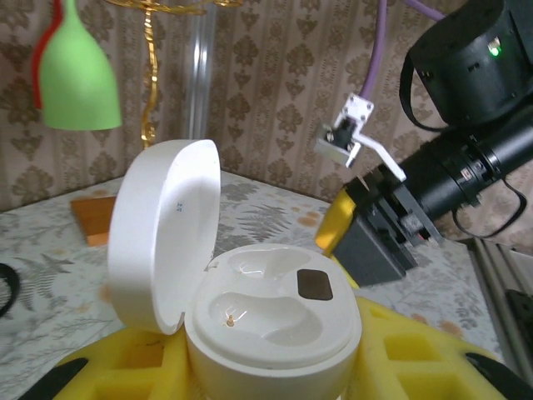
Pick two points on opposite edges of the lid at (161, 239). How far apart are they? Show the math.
Actual size ≈ 3.8 cm
Edges: (146, 330), (178, 140)
Size in pixels = sqrt((178 - 146)^2 + (330 - 140)^2) = 193 px
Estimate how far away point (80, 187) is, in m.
0.62
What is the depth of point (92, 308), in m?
0.35
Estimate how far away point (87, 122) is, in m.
0.36
